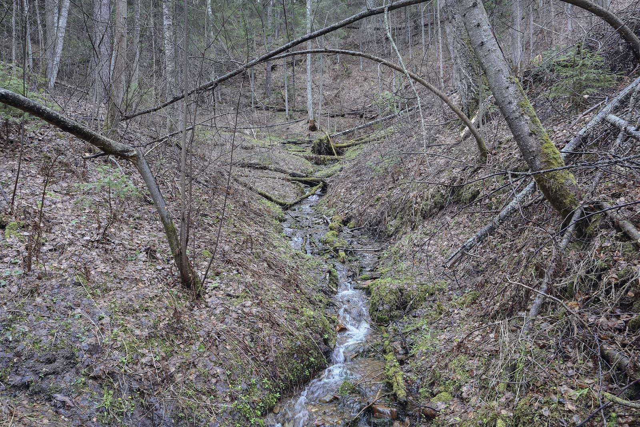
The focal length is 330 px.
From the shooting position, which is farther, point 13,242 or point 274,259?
point 274,259

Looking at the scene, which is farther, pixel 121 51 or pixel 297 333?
pixel 121 51

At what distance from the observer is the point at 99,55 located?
21.2ft

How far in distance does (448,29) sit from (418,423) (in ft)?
40.4

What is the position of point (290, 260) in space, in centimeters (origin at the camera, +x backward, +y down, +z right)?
(-733, 104, -65)

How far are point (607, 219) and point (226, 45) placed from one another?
212 inches

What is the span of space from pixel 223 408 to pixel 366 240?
5.86 metres

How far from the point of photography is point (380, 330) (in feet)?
18.8

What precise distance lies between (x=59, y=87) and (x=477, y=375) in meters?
13.0

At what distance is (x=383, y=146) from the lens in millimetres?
12078

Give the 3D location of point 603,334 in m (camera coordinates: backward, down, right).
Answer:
(-2.94, 1.08, 2.53)

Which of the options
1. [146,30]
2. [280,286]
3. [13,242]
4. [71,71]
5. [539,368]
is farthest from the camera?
[71,71]

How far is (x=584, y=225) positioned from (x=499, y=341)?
159cm

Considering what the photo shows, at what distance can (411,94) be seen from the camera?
13.2 m

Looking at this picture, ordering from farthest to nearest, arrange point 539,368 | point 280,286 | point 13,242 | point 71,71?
1. point 71,71
2. point 280,286
3. point 13,242
4. point 539,368

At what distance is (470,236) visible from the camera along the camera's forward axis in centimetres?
605

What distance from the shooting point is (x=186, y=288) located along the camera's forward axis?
15.7 ft

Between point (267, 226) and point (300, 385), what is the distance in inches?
189

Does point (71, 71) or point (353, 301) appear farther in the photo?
point (71, 71)

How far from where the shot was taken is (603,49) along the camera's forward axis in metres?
6.54

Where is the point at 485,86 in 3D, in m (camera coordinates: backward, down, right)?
(-8.23, -3.17, 4.15)

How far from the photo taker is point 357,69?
2970 centimetres

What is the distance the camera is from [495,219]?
488cm
